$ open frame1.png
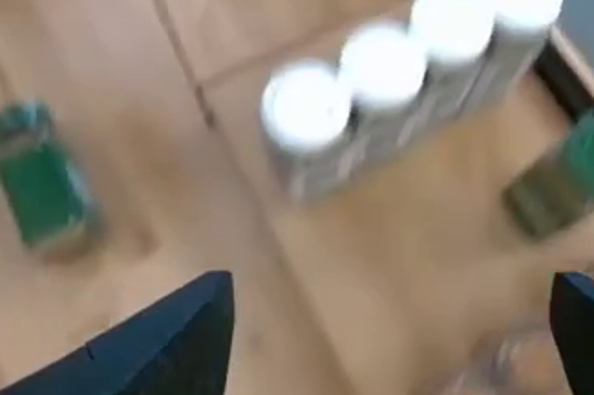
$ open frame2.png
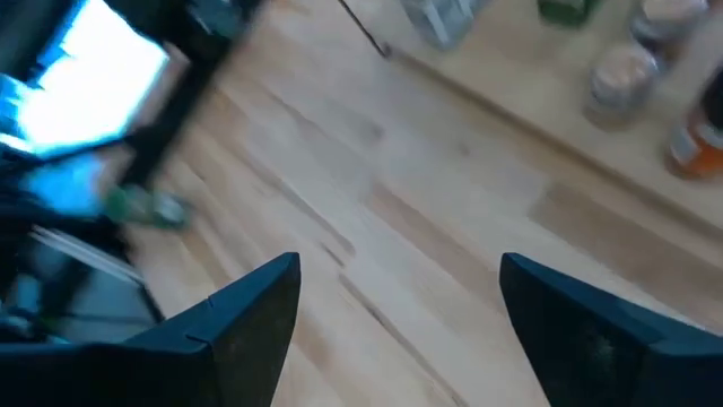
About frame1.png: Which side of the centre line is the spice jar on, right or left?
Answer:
left
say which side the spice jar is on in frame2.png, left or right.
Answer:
right
